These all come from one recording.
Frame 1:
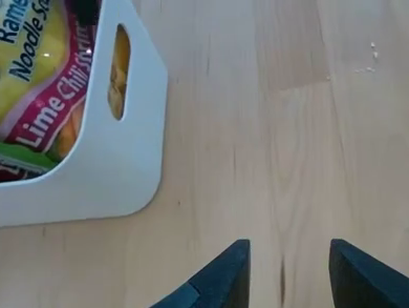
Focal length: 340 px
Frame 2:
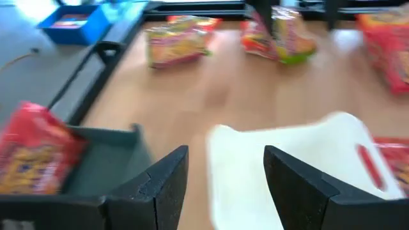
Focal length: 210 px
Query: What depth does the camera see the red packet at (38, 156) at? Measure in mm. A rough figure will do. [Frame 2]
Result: 304
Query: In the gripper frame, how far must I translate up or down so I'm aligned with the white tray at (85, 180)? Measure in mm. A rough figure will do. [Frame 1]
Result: 5 up
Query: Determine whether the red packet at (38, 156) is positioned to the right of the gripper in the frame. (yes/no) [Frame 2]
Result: no
